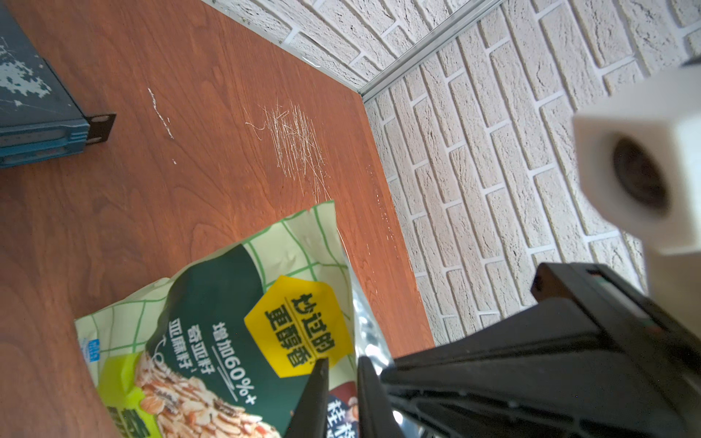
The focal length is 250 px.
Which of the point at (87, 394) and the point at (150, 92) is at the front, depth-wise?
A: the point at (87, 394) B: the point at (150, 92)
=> A
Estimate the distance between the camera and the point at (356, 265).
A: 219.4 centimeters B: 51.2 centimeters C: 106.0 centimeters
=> B
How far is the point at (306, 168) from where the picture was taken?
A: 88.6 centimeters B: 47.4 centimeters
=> B
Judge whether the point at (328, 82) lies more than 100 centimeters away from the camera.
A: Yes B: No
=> B
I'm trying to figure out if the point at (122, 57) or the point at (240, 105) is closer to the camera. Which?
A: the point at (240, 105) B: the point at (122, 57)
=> B
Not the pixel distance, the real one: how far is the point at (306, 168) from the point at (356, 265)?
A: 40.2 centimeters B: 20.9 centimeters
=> B
